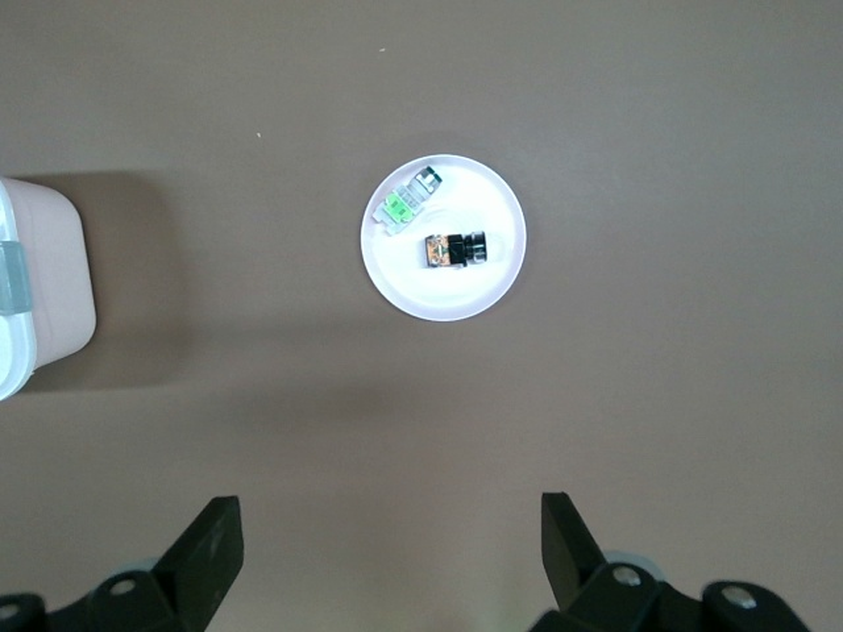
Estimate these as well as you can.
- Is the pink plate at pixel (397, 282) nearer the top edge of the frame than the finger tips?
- Yep.
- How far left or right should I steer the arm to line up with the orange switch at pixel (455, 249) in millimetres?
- Right: 49mm.
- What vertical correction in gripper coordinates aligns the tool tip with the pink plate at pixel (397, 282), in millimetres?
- Up: 51mm.
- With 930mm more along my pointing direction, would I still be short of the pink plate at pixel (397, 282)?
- Nope.
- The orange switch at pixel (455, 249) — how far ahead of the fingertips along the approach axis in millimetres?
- 418mm.
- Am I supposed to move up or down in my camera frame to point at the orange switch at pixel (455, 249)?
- Up.
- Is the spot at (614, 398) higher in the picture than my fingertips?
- Yep.
